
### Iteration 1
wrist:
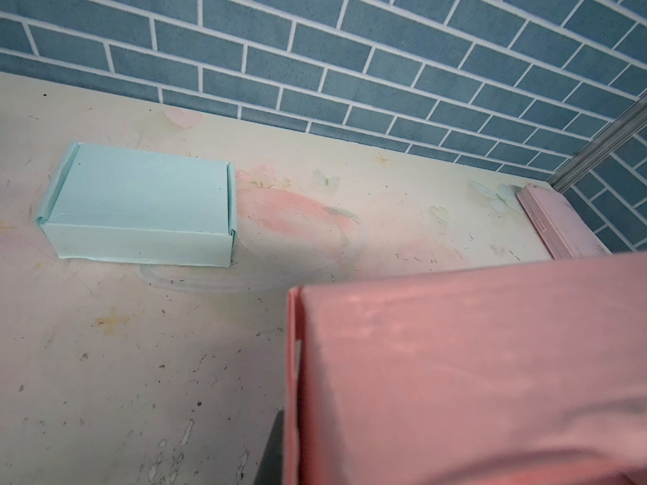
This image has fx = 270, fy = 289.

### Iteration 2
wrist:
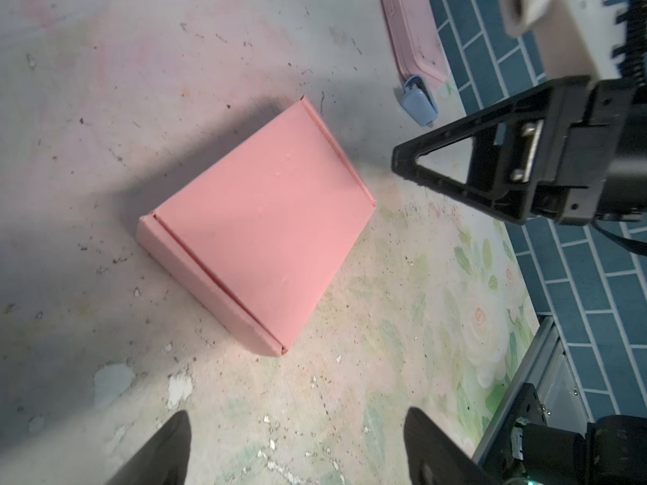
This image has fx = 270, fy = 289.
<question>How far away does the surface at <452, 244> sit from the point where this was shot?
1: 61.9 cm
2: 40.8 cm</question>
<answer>2</answer>
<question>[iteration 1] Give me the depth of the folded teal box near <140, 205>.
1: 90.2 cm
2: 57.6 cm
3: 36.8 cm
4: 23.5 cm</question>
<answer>4</answer>
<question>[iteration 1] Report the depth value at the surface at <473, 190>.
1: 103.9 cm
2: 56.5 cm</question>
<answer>2</answer>
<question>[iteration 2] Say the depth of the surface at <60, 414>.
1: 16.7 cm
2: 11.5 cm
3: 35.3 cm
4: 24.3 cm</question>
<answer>2</answer>
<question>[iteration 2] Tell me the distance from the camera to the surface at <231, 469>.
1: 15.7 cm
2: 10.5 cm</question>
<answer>1</answer>
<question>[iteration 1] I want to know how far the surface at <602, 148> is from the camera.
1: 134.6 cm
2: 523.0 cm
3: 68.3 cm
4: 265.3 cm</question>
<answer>3</answer>
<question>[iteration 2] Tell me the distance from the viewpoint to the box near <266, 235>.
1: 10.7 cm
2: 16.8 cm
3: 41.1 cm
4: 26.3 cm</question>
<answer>2</answer>
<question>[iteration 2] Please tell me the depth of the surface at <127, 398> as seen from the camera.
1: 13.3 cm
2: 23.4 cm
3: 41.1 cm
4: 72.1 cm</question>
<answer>1</answer>
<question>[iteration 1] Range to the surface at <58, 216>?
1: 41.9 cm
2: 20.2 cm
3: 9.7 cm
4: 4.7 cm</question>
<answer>2</answer>
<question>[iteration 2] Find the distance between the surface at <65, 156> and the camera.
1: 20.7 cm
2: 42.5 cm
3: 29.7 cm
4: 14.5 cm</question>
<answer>4</answer>
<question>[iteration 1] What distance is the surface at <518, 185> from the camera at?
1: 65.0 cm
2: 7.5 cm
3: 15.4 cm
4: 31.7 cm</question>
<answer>1</answer>
